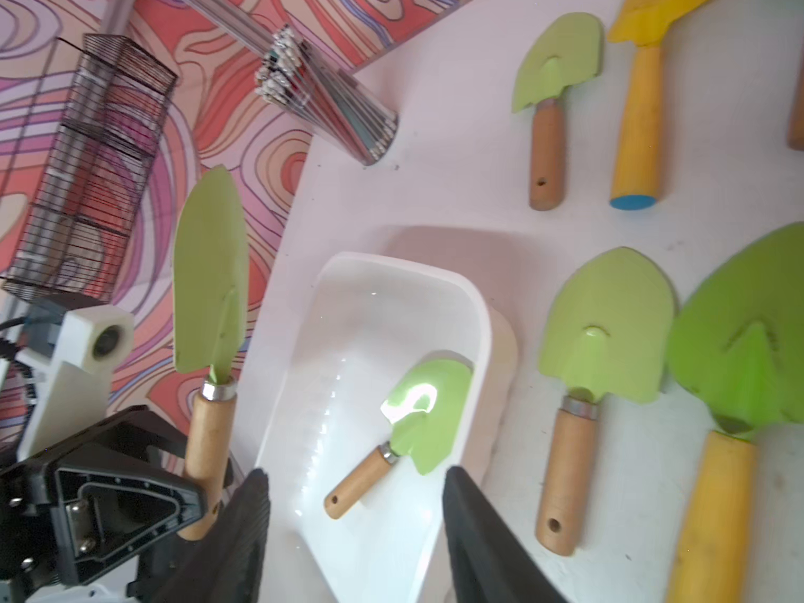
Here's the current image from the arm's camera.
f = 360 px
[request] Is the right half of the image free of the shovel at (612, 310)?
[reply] No.
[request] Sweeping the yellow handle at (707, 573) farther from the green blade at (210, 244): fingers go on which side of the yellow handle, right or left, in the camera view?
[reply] Left.
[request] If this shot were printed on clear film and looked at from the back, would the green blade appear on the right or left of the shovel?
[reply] Right.
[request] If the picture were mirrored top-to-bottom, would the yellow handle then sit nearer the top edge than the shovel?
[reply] Yes.
